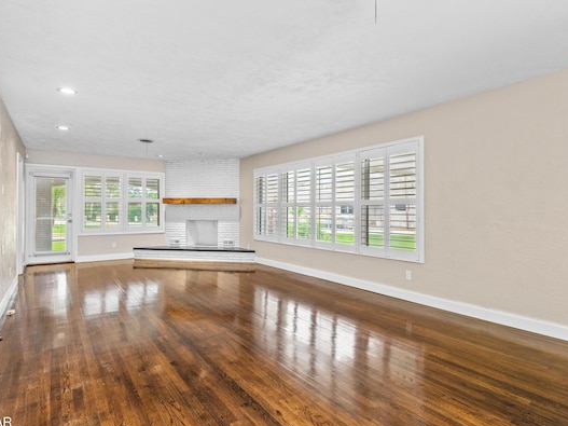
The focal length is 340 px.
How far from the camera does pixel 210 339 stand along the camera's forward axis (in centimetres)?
311

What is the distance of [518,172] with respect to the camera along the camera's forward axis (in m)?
3.63

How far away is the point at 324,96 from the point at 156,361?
3124 millimetres

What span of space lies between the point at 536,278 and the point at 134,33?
4203mm

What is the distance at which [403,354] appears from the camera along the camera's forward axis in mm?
2877

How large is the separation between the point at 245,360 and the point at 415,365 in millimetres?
1308

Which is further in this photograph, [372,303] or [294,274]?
[294,274]

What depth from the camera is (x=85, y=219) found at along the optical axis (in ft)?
25.0

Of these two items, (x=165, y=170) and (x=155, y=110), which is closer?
(x=155, y=110)

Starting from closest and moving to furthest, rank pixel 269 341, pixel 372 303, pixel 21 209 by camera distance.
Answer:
1. pixel 269 341
2. pixel 372 303
3. pixel 21 209

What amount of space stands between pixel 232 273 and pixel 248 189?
2293mm

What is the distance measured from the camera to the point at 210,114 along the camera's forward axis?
4.57 m

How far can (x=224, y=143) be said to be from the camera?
6492 millimetres

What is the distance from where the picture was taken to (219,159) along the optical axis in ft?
27.1

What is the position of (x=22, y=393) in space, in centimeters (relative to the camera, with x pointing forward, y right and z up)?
(213, -167, -115)

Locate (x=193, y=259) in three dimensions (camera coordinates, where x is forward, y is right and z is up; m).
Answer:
(7.58, -2.02, -1.03)

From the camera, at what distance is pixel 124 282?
18.0ft

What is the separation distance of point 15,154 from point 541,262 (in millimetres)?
6927

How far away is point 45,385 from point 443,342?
3169 millimetres

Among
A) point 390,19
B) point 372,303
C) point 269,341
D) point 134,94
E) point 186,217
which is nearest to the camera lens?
point 390,19

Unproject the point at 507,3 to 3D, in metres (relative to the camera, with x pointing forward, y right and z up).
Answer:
(2.22, 1.40, 1.31)

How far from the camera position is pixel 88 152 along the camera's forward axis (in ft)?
24.4
